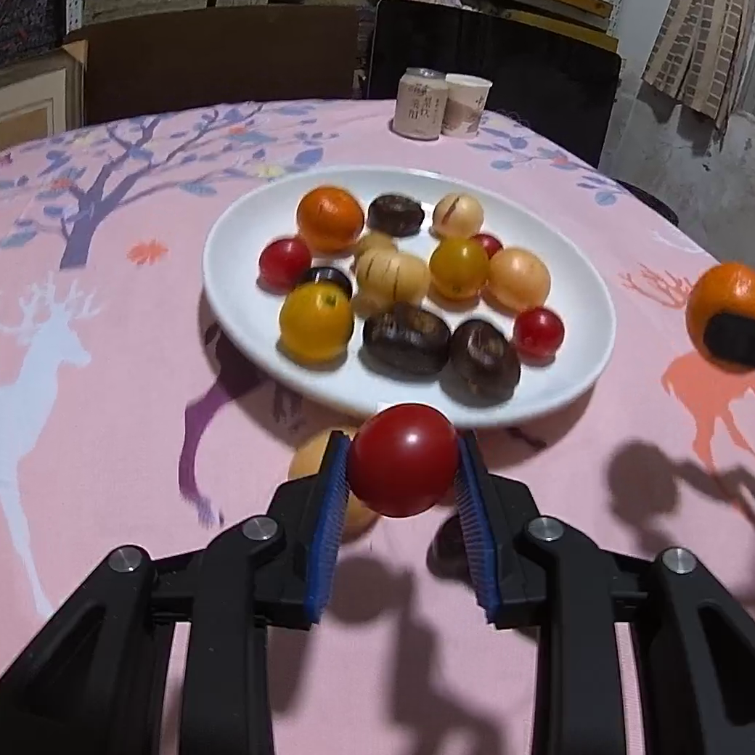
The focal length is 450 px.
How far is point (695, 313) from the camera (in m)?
0.15
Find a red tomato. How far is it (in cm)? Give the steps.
Location: (405, 454)
Edges: (402, 404), (402, 517)
Span in the image = 517 - 404 = 113 px
Physical span ≈ 2.9 cm
Depth = focal length × physical span / span in the image = 450 × 2.9 / 113 = 11.5 cm
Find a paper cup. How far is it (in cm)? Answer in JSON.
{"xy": [465, 91], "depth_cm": 52.8}
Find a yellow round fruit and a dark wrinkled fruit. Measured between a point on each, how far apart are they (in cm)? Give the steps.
Yellow round fruit: pixel (316, 324), depth ≈ 20.3 cm
Dark wrinkled fruit: pixel (409, 340), depth ≈ 21.7 cm
Offset across the image ≈ 4.3 cm
Depth offset = 21.7 - 20.3 = 1.4 cm
Distance = √(offset across the image² + depth offset²) = √(4.3² + 1.4²) = 4.5 cm
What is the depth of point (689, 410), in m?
0.25
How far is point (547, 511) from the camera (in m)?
0.19
